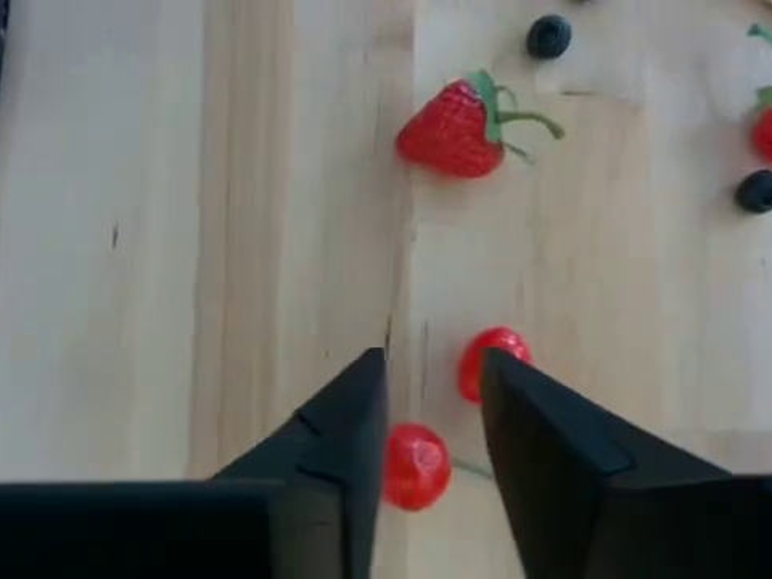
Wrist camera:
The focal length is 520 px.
Operator: Is pulling the green stem at x=756, y=31 to the left in the photo a way to move it away from the red cherry at x=417, y=467?
a) no
b) yes
Robot: a)
Operator: If detections are sorted by top-left-origin y in descending order, which comes first, the strawberry at x=449, y=139 or the green stem at x=756, y=31?
a) the strawberry
b) the green stem
Robot: a)
Operator: Suppose the camera were aimed squarely at the strawberry at x=449, y=139. Which way, right or left, should it pan to center the green stem at x=756, y=31?
a) right
b) left
Robot: a)
Operator: Rotate this image 180 degrees: would the strawberry at x=449, y=139 then appear higher than the green stem at x=756, y=31?
a) yes
b) no
Robot: a)
